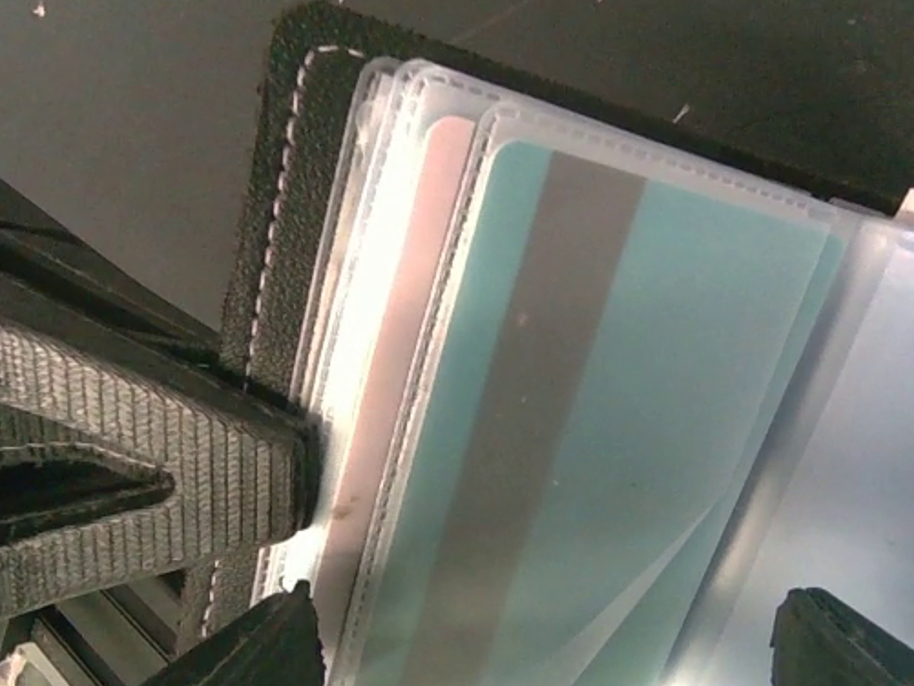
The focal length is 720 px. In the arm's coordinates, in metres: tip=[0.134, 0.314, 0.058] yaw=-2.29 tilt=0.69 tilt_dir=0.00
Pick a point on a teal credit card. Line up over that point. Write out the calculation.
Teal credit card: pixel (571, 433)
Spot straight below the gripper: (593, 602)
Offset right in the picture ≈ 0.004 m
Offset up in the picture ≈ 0.026 m
Picture right, in the arm's axes = (cos(yaw), sin(yaw)) = (cos(-2.29), sin(-2.29)) = (-0.659, -0.752)
Picture up, in the arm's axes = (-sin(yaw), cos(yaw)) = (0.752, -0.659)
Move = offset right * picture right + offset up * picture up = 0.004 * (-0.659, -0.752) + 0.026 * (0.752, -0.659) = (0.017, -0.020) m
Target = tip + move = (0.134, 0.314) + (0.017, -0.020) = (0.151, 0.294) m
Length of the move = sqrt(0.017^2 + (-0.020)^2) = 0.026 m
Lined up before moving (within 0.02 m)? 0.026 >= 0.02, so no
